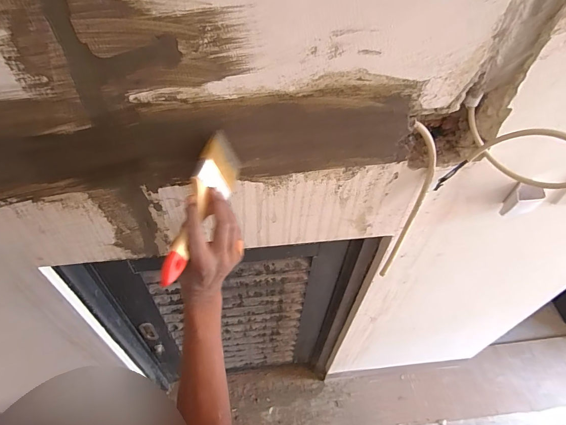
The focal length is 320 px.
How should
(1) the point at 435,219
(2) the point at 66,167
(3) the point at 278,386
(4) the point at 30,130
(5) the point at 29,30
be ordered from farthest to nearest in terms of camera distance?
(3) the point at 278,386 → (1) the point at 435,219 → (2) the point at 66,167 → (4) the point at 30,130 → (5) the point at 29,30

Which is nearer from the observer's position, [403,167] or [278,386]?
[403,167]

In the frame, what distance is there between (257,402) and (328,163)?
3.894ft

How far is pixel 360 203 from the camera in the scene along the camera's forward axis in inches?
23.17

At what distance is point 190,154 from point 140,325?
719mm

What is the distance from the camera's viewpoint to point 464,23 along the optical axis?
38.7 centimetres

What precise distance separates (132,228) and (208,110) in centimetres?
26.7

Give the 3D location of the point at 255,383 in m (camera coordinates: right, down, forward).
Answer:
(-0.120, 0.730, 1.362)

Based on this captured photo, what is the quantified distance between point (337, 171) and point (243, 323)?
692 mm

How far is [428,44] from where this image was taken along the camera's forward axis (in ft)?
1.306

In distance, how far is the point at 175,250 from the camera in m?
0.357

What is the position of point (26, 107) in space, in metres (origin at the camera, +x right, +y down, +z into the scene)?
(-0.311, -0.127, 0.365)

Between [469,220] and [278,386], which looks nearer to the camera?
[469,220]

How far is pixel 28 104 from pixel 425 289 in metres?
0.892

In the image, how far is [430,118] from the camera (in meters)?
0.552

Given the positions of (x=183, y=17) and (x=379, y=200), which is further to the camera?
(x=379, y=200)

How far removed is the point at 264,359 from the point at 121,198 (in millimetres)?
1021

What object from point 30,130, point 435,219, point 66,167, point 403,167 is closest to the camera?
point 30,130

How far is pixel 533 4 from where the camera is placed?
1.272 feet

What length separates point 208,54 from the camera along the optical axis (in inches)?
14.15

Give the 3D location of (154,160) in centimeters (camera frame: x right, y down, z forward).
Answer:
(-18.6, -7.6, 45.0)

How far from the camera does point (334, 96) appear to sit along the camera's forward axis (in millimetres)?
426

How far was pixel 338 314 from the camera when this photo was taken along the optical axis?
3.261 feet
